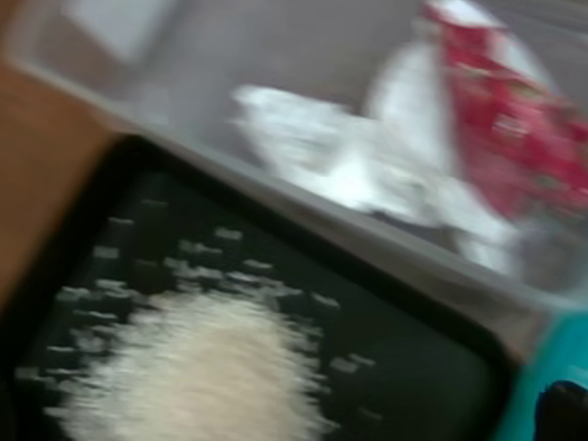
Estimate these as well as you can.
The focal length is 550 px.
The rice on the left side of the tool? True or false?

True.

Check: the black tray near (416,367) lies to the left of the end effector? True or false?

False.

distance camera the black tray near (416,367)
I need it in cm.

28.1

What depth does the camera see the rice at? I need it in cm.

30.9

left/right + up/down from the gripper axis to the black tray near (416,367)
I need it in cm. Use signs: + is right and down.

(7.1, 12.4)

